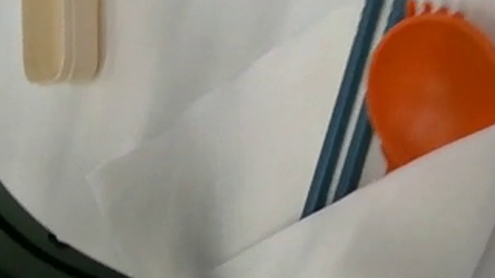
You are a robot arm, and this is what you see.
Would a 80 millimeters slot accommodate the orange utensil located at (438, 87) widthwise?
yes
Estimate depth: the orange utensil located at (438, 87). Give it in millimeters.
about 153 millimeters
